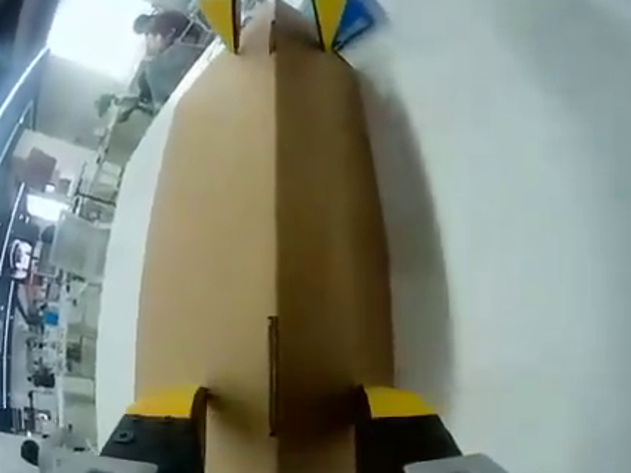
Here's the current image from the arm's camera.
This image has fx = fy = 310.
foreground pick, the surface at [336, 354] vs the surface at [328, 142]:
surface at [336, 354]
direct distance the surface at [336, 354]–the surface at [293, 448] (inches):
1.6
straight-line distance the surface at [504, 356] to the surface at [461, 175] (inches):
3.9
